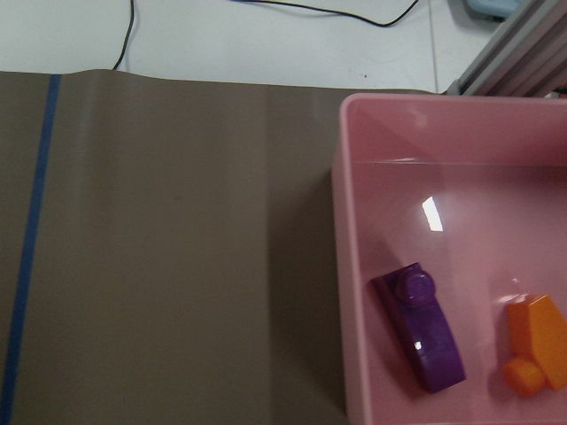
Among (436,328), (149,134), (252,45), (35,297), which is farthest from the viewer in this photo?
(252,45)

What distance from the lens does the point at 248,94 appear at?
1.252ft

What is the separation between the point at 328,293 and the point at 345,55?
1.045 ft

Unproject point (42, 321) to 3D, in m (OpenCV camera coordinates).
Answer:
(-0.195, 0.086, 0.331)

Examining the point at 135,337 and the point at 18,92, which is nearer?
the point at 135,337

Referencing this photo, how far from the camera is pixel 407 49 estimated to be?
516mm

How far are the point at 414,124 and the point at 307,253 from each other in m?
0.133

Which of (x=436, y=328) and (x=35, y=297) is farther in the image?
(x=35, y=297)

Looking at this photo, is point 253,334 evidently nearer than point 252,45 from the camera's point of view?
Yes

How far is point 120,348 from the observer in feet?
1.071

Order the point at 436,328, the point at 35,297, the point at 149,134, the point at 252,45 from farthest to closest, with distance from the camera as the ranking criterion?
the point at 252,45 > the point at 149,134 > the point at 35,297 > the point at 436,328

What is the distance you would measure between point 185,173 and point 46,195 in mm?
121

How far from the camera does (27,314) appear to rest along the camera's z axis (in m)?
0.332

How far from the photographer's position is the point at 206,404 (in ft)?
1.043

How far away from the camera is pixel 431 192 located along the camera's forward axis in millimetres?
358

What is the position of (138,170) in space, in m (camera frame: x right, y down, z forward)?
(-0.128, -0.039, 0.363)

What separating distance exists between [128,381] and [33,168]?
20.2cm

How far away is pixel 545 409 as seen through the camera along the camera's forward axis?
12.55 inches

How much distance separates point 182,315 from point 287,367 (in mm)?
93

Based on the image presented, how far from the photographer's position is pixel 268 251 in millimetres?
347

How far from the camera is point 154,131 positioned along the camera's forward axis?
14.76 inches

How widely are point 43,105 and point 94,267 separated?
0.164 metres

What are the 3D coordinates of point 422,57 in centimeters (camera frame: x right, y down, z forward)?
(17.2, -19.6, 51.3)
